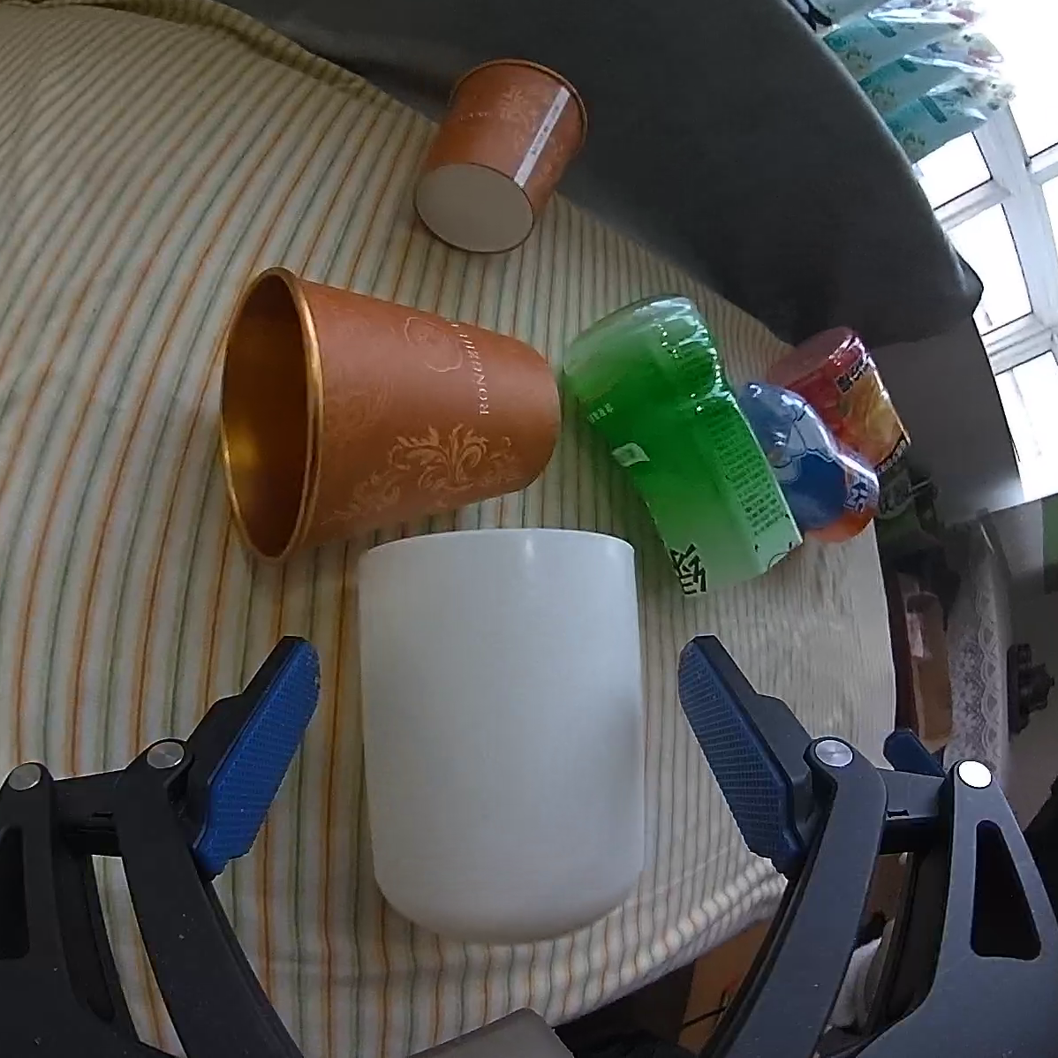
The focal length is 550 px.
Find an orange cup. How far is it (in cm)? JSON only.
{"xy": [365, 414], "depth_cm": 11.0}
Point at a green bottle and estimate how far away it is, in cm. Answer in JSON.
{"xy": [644, 374], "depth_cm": 20.1}
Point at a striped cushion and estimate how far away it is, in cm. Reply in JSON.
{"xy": [183, 131], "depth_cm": 16.5}
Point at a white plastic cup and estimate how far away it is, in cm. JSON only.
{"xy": [502, 653], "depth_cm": 10.5}
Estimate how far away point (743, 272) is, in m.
0.408
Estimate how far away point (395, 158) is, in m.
0.229
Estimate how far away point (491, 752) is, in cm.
9.9
